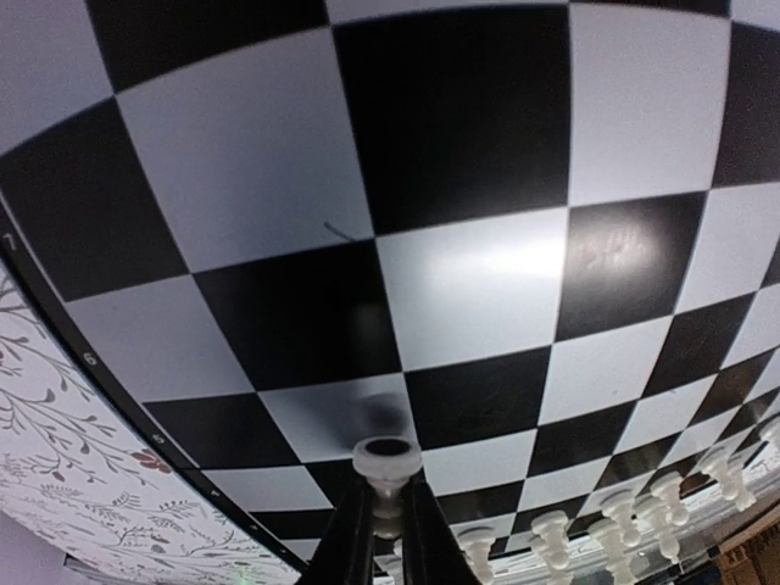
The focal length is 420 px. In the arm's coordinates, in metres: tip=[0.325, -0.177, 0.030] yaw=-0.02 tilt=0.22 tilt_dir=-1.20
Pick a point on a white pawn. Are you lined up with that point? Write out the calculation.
White pawn: at (664, 488)
Where the gripper would land: (388, 496)
Error right in the image ≈ 0.123 m
Error up in the image ≈ -0.059 m
Image right, in the arm's axes = (cos(yaw), sin(yaw)) = (cos(-0.02), sin(-0.02)) = (1.000, -0.020)
Image up, in the arm's axes = (-sin(yaw), cos(yaw)) = (0.020, 1.000)
Move = error right × image right + error up × image up = 0.123 × (1.000, -0.020) + (-0.059) × (0.020, 1.000) = (0.122, -0.061) m
New position = tip + move = (0.325, -0.177) + (0.122, -0.061) = (0.447, -0.238) m
Length of the move = √(0.122² + (-0.061)²) = 0.136 m
Lined up (within 0.02 m)? 0.136 ≥ 0.02, so no
